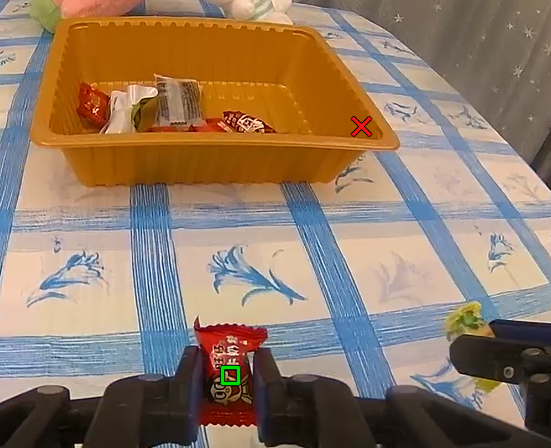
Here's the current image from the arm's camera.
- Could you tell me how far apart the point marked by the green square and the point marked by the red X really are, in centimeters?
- roughly 28.7 cm
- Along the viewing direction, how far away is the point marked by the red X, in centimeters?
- roughly 38.1 cm
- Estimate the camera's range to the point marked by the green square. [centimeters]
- roughly 14.0 cm
